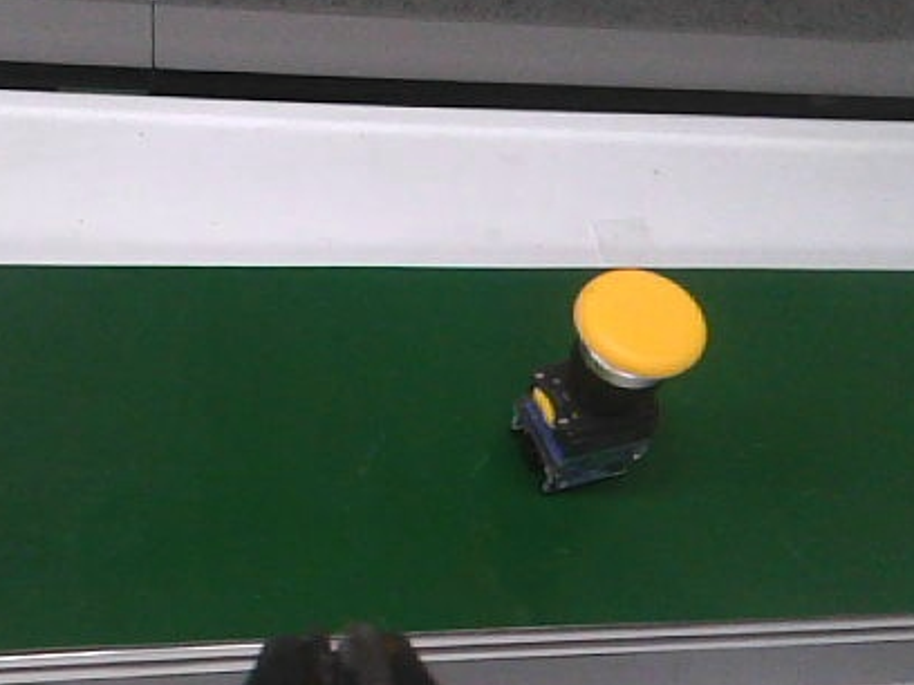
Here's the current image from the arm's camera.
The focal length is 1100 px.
If I'm looking through this camera, how far away is the yellow button near (637, 316)? Report lengths in cm. Answer: The depth is 32.2 centimeters.
How wide is the yellow button near (637, 316) where the fingers would close on it? Report lengths in cm. Answer: The yellow button near (637, 316): about 3.7 centimeters.
